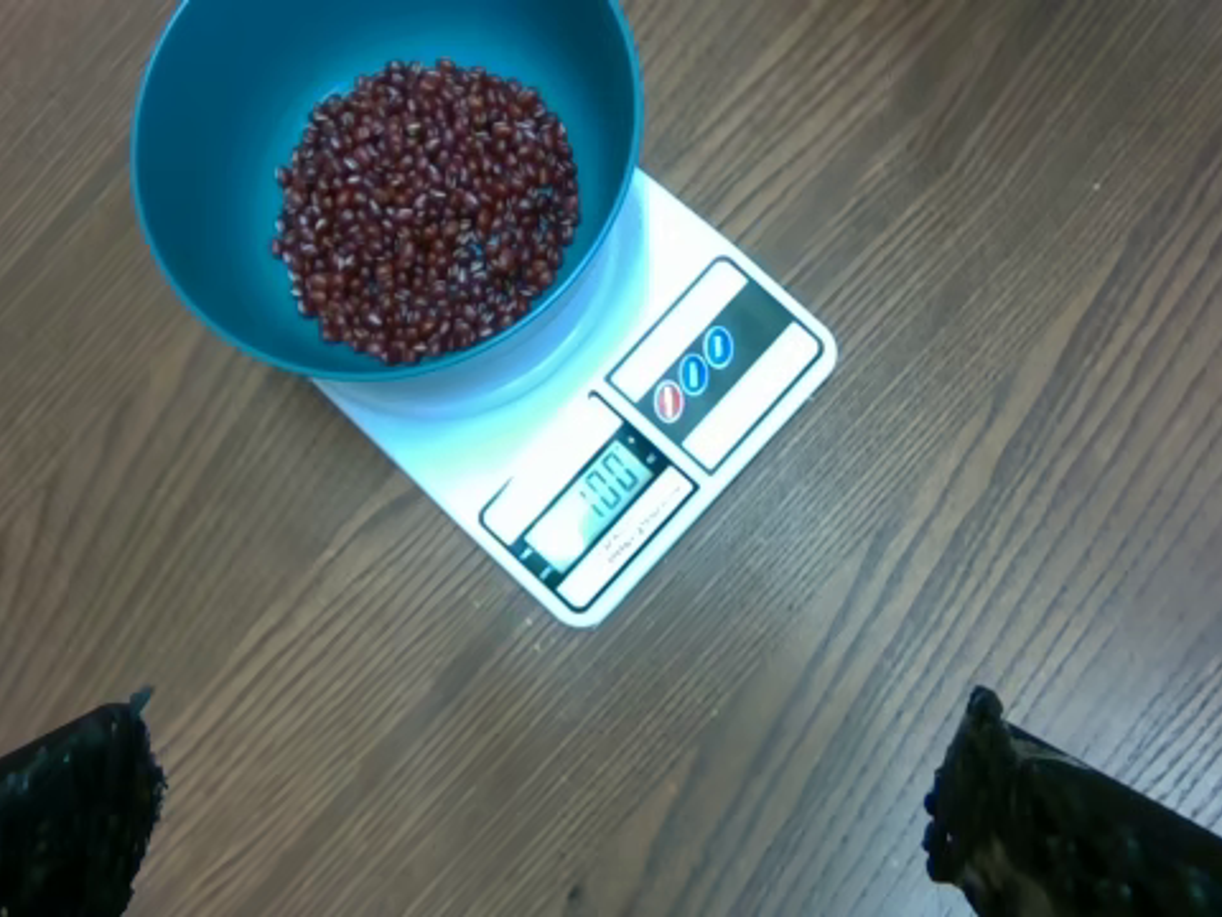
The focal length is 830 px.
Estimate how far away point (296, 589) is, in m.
0.347
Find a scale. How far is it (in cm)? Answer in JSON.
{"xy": [576, 436], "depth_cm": 32.1}
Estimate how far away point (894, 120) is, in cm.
34.5
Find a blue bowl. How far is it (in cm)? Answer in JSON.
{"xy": [255, 59], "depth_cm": 30.1}
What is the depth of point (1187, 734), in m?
0.298
